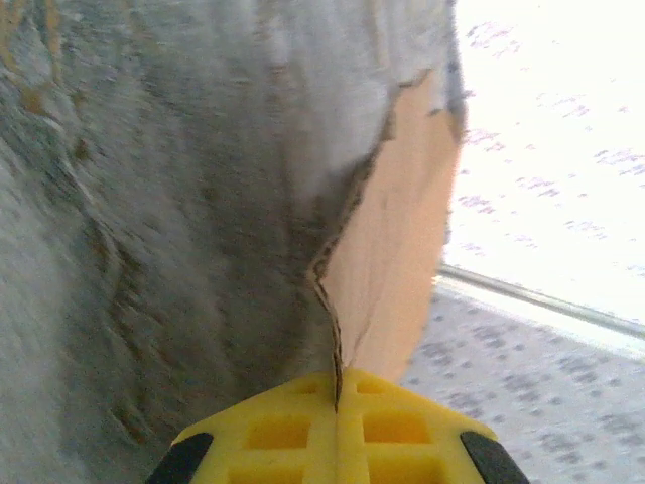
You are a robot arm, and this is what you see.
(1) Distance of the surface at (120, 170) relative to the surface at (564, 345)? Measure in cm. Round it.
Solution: roughly 68 centimeters
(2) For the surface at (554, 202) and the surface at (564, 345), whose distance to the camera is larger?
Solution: the surface at (564, 345)
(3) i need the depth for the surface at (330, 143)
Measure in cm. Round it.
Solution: roughly 21 centimeters
